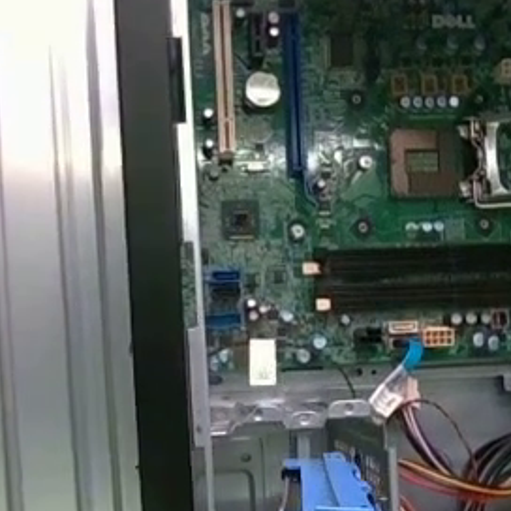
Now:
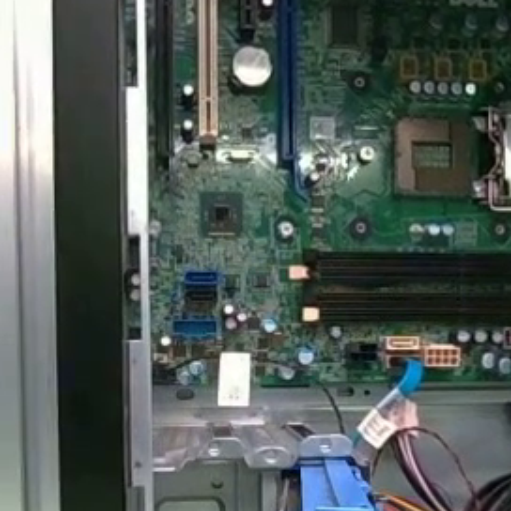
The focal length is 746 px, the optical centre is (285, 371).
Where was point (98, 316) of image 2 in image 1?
[164, 309]
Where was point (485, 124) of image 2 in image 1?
[468, 132]
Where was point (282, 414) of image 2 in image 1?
[301, 393]
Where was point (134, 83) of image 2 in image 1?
[183, 120]
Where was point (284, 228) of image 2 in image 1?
[296, 230]
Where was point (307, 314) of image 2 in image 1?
[319, 305]
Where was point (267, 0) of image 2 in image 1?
[274, 31]
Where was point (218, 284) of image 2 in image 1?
[241, 282]
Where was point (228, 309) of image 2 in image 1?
[250, 302]
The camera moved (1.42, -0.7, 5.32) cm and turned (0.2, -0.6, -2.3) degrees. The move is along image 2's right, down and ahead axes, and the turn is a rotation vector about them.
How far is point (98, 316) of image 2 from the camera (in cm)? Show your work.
Match in image 1: (164, 309)
Lens distortion: small
Without the rotation = (164, 309) rotated by (-0.2, 0.6, 2.3) degrees = (175, 307)
Shift in x = 175 - 98 = 77 px
Pixels from centre = 175 - 285 = -110 px
Depth = (focal length * move right - pixels from centre * move ahead) / shift = (746 * 1.42 - (-110) * 5.32) / 77 = (1059.32 - (-585.2)) / 77 = 1644.52 / 77 = 21.4 cm
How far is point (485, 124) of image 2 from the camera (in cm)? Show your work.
Match in image 1: (468, 132)
Lens distortion: small
Without the rotation = (468, 132) rotated by (-0.2, 0.6, 2.3) degrees = (486, 142)
Shift in y = 142 - 124 = 18 px
Pixels from centre = 142 - 371 = -229 px
Depth = (focal length * move down - pixels from centre * move ahead) / shift = (746 * (-0.7) - (-229) * 5.32) / 18 = (-522.2 - (-1218.28)) / 18 = 696.08 / 18 = 38.7 cm
